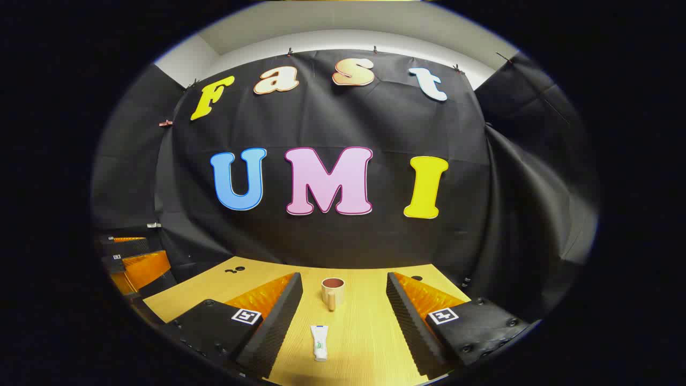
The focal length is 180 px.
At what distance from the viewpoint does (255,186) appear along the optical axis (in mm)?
695

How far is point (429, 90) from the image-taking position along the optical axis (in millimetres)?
669

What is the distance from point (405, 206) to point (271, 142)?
0.669m

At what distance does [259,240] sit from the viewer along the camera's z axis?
2.538 ft

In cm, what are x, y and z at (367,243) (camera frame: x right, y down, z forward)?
(10.7, 23.5, 74.4)

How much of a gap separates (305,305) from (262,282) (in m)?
0.254

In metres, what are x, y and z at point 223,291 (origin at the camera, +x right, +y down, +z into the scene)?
(-0.478, 0.424, 0.463)

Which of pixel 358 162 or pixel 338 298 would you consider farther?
pixel 358 162

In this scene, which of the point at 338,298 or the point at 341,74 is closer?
the point at 338,298

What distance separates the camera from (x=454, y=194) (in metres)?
0.686

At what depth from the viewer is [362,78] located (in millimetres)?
663

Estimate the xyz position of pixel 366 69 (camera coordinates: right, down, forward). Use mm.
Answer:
(121, -754, 653)

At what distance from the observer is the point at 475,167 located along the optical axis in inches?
26.26

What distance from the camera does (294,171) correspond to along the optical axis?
68.1 cm

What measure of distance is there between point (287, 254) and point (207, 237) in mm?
507

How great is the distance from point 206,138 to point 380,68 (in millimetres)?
1003

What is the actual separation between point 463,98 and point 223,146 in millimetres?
1330

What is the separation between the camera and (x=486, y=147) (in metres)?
0.654

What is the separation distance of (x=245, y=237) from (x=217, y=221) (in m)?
0.192

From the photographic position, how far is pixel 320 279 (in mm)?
680

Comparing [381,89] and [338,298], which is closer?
[338,298]
